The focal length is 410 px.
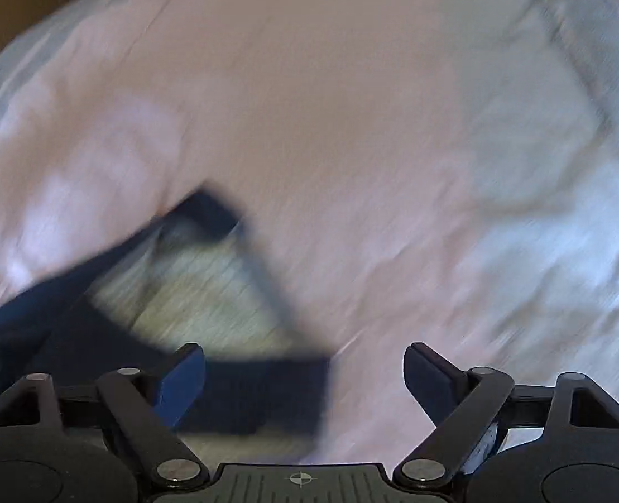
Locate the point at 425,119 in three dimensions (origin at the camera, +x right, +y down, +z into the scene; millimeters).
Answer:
(158, -179, 531)

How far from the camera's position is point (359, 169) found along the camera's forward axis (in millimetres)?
487

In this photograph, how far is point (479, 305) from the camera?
37.5 cm

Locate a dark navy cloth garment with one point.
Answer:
[77,338]

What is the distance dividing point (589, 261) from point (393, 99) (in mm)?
345

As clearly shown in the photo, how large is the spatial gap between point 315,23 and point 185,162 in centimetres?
40.8

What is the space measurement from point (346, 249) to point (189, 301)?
16.8 cm

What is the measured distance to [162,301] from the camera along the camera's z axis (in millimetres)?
405

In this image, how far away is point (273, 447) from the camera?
1.006ft

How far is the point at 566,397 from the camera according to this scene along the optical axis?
0.244ft

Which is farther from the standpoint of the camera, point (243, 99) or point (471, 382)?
point (243, 99)

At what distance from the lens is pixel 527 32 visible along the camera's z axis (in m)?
0.651

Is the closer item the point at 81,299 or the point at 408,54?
the point at 81,299

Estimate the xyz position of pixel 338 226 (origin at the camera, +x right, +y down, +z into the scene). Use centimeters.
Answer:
(3.1, -2.7, 44.2)

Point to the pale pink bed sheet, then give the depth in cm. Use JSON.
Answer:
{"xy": [330, 114], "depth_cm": 55.1}

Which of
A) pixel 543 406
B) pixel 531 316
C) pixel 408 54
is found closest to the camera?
pixel 543 406

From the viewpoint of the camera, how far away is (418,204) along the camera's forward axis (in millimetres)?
450

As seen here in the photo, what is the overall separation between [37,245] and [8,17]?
1804 mm

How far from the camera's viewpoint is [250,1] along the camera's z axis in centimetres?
78.6
